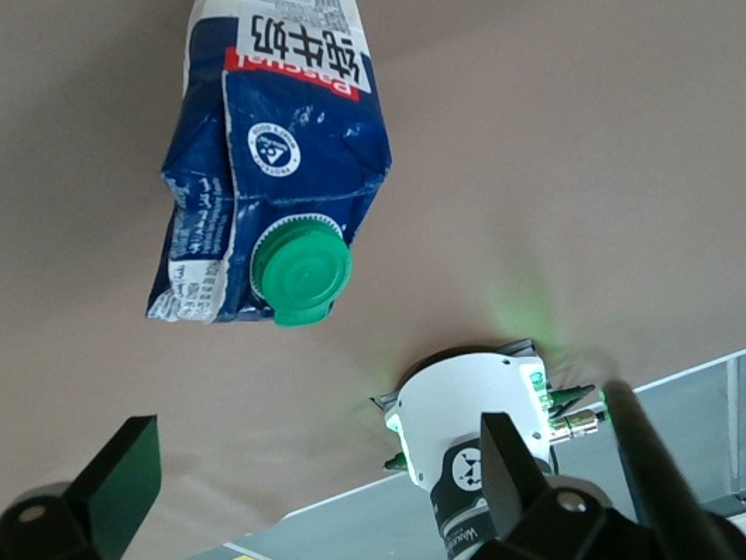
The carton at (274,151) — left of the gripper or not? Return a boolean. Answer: True
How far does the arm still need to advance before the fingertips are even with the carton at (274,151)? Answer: About 0.3in.
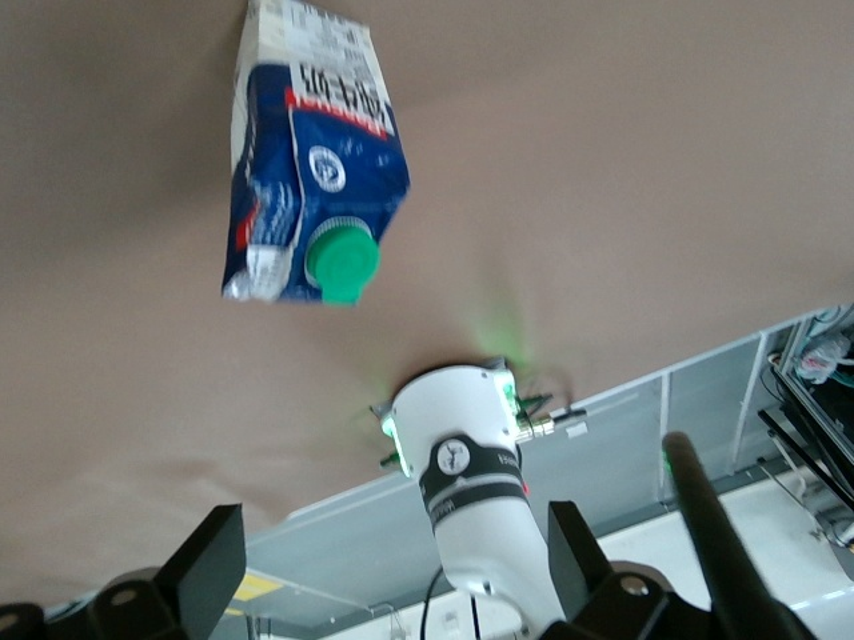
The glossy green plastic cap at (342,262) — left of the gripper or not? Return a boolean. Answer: True
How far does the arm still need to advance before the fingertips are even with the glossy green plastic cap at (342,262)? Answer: About 2.6in.
